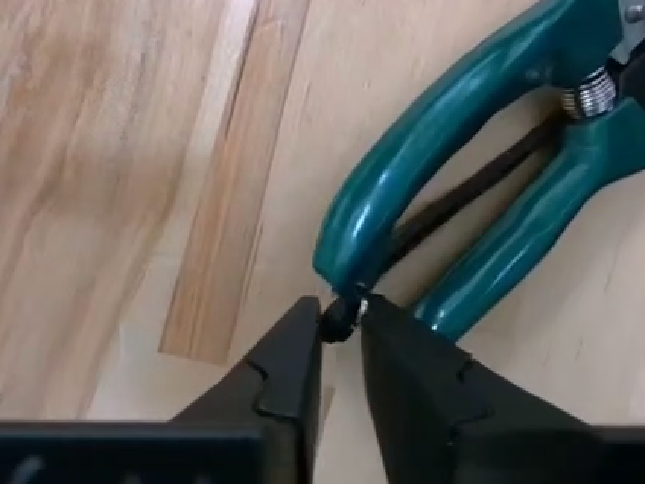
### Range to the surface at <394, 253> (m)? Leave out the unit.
0.119

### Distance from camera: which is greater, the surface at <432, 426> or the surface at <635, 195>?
surface at <635, 195>

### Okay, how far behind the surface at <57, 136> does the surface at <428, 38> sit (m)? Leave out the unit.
0.022

